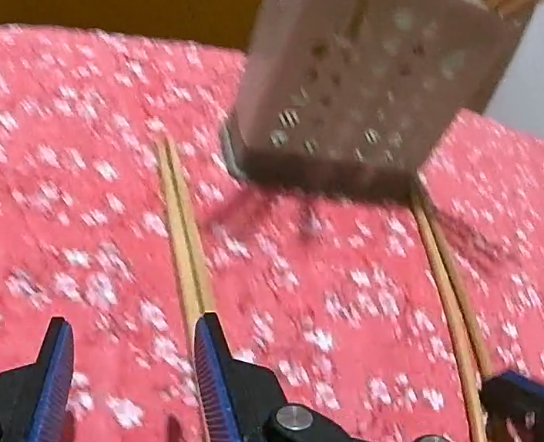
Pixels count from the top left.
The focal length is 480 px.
point (115,344) distance from lens = 175 millimeters
distance camera to point (162,332) = 188 millimeters
point (502,120) vs point (317,41) nearer = point (317,41)
point (250,244) depth from viewpoint = 240 millimeters
spatial distance point (115,344) to point (248,71) = 166 millimeters
spatial distance point (317,41) to point (502,120) = 2074 millimeters
point (248,71) z distance from camera = 261 millimeters
